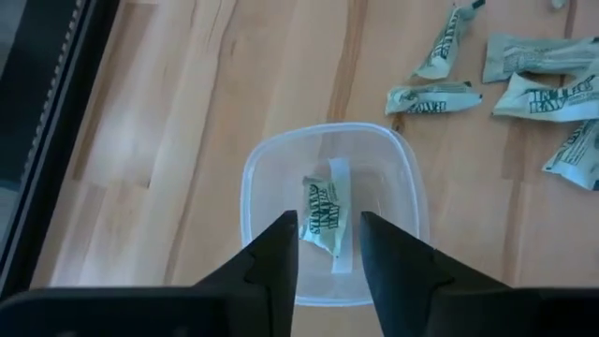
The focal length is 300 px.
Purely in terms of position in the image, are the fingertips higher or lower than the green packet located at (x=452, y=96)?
Lower.
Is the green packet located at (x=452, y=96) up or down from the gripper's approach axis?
Up.
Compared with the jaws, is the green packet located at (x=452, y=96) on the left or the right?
Right.
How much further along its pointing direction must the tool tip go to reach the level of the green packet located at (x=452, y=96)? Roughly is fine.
8cm.
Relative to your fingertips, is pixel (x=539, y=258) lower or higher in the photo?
Lower.
